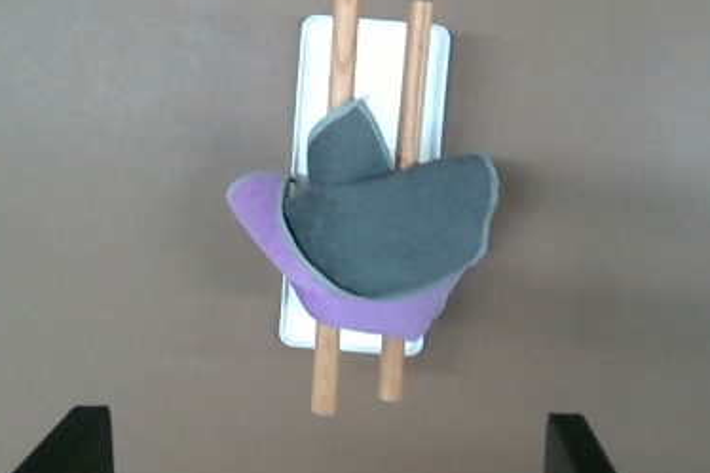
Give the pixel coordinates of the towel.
column 384, row 236
